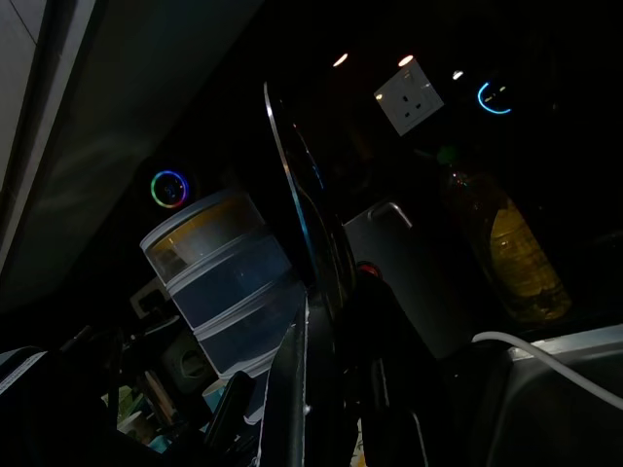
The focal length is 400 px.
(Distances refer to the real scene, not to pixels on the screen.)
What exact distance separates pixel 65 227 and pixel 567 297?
1.097 m

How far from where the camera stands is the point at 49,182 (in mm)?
775

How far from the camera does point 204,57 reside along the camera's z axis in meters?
0.703

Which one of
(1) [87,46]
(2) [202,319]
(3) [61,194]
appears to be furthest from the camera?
(3) [61,194]

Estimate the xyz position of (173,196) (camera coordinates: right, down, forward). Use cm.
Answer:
(-25.5, -5.7, 73.6)

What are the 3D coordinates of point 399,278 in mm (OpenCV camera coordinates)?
(124, 72, 539)

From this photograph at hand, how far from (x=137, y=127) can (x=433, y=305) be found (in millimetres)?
655

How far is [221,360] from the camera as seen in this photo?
67.6 cm

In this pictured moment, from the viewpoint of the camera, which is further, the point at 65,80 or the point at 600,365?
the point at 65,80

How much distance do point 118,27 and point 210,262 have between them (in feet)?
1.188

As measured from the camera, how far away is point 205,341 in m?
0.681

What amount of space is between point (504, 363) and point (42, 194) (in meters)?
0.885

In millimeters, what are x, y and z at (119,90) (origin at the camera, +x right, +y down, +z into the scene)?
(-310, -221, 639)

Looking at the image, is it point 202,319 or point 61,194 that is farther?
point 61,194

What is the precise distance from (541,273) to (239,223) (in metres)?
0.468

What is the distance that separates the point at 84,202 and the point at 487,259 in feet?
2.957

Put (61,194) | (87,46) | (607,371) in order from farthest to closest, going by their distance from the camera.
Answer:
(61,194) > (87,46) > (607,371)

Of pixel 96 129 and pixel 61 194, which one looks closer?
pixel 96 129

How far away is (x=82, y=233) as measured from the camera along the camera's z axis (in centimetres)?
114.5

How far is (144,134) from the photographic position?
0.835m

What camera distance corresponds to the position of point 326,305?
3.13 inches

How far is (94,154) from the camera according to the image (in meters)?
0.787

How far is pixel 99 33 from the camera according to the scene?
498 mm
